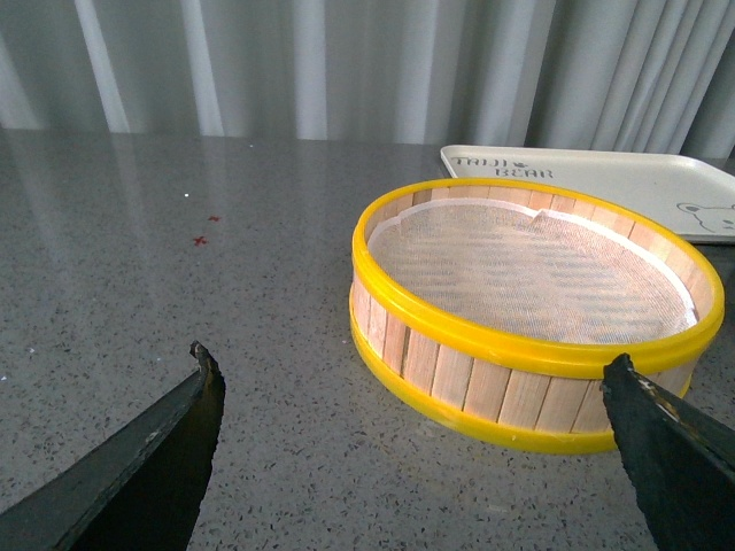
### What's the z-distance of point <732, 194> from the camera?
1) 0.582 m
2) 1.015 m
1

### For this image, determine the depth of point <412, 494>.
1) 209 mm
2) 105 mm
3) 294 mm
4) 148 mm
1

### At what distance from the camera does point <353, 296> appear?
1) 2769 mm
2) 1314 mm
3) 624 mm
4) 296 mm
4

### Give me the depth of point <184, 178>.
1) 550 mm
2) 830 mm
1

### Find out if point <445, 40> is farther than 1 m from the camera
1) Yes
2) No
2

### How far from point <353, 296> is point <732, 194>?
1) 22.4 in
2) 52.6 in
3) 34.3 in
1

